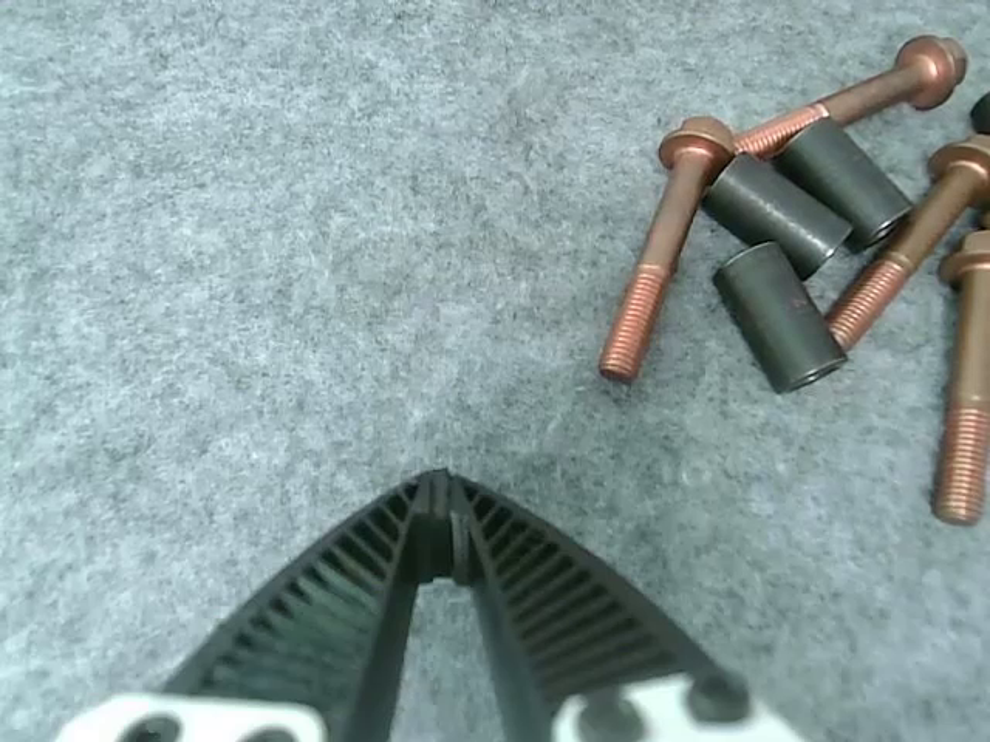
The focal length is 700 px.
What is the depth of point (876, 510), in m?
0.166
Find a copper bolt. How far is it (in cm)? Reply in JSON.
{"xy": [696, 150], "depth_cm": 18.5}
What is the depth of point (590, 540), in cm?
16.1
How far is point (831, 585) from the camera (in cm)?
16.0
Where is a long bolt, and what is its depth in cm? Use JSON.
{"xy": [961, 493], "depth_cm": 16.2}
